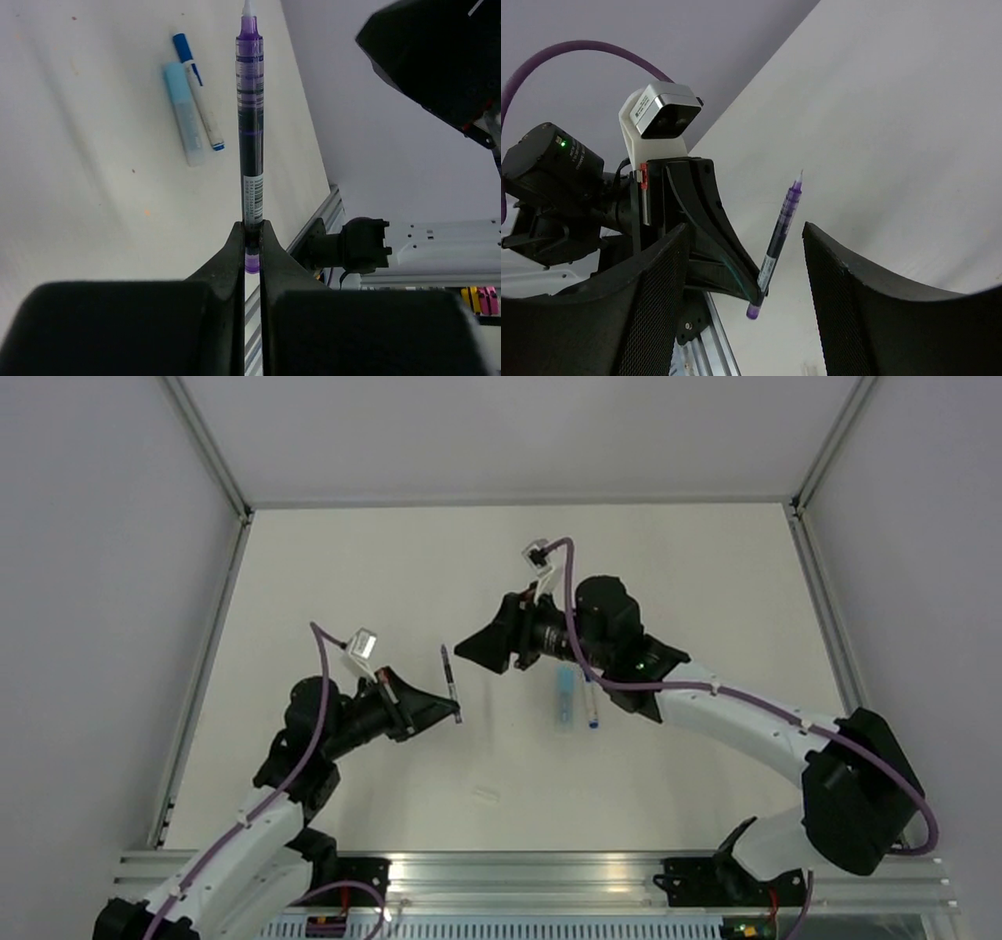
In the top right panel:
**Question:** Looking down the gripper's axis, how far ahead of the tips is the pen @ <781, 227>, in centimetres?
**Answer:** That'd be 3.2 cm.

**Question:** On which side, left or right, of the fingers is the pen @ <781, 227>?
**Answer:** Right, I think.

